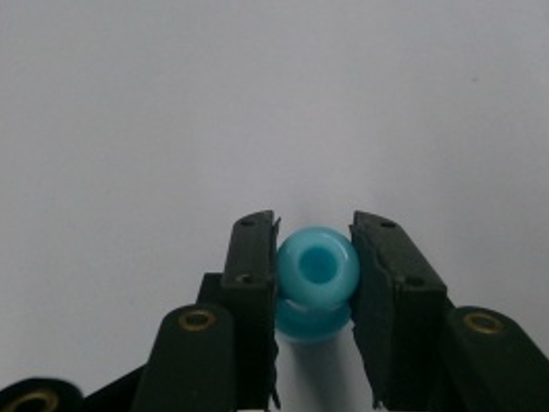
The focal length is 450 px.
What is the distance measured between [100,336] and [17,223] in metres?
0.05

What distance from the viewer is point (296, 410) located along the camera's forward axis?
119mm

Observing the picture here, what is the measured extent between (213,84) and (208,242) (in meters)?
0.06

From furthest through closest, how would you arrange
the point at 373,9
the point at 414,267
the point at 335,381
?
the point at 373,9 > the point at 335,381 > the point at 414,267

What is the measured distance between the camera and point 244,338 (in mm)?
72

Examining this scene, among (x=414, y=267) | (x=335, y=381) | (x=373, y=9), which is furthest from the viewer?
(x=373, y=9)

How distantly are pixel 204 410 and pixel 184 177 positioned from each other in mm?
106

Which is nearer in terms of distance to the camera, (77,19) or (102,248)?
(102,248)

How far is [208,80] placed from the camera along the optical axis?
16.2 centimetres

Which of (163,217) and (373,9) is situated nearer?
(163,217)

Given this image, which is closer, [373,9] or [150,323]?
[150,323]

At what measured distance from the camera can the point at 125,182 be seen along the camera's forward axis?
0.491 ft

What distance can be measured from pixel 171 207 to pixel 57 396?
0.09 metres

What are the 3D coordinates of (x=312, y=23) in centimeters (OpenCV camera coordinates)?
(1.4, -6.7, 16.8)

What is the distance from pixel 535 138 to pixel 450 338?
0.10m

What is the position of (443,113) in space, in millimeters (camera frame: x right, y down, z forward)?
(55, -30, 149)

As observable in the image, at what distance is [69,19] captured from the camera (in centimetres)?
17.9

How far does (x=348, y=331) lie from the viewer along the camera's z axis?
0.13m

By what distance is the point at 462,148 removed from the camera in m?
0.14

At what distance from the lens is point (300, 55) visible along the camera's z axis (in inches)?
6.40

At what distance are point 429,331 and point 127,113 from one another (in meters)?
0.13

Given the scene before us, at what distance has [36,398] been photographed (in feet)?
0.19

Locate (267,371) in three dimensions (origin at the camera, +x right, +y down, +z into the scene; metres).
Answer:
(-0.001, 0.027, 0.074)
